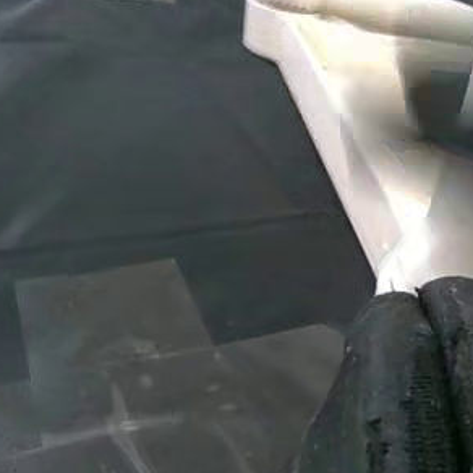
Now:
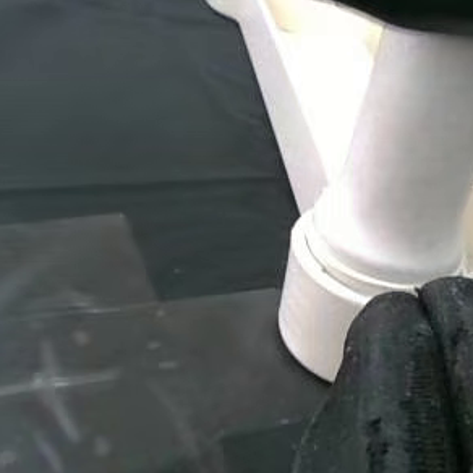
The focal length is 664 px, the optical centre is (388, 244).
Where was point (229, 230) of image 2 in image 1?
[276, 270]
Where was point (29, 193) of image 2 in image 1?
[88, 243]
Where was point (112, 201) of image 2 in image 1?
[164, 247]
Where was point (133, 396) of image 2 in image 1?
[199, 437]
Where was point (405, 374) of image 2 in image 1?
on the gripper
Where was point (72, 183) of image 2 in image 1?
[125, 231]
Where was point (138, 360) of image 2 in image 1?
[201, 402]
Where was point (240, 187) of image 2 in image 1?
[283, 226]
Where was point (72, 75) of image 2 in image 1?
[117, 124]
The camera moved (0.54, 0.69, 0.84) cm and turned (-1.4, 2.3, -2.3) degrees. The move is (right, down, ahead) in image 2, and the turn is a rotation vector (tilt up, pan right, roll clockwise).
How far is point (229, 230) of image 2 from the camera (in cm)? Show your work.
Match in image 1: (276, 270)
Lens distortion: small
With the camera's turn undone = (276, 270) rotated by (1.4, -2.3, 2.3) degrees = (248, 249)
Shift in x = 248 - 229 = 19 px
Pixels from centre = 248 - 388 = -140 px
Depth = (focal length × move right - pixels from centre × move ahead) / shift = (664 × 0.54 - (-140) × 0.84) / 19 = (358.56 - (-117.6)) / 19 = 476.16 / 19 = 25.1 cm
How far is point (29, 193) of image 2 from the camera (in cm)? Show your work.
Match in image 1: (88, 243)
Lens distortion: small
With the camera's turn undone = (88, 243) rotated by (1.4, -2.3, 2.3) degrees = (56, 214)
Shift in x = 56 - 29 = 27 px
Pixels from centre = 56 - 388 = -332 px
Depth = (focal length × move right - pixels from centre × move ahead) / shift = (664 × 0.54 - (-332) × 0.84) / 27 = (358.56 - (-278.88)) / 27 = 637.44 / 27 = 23.6 cm
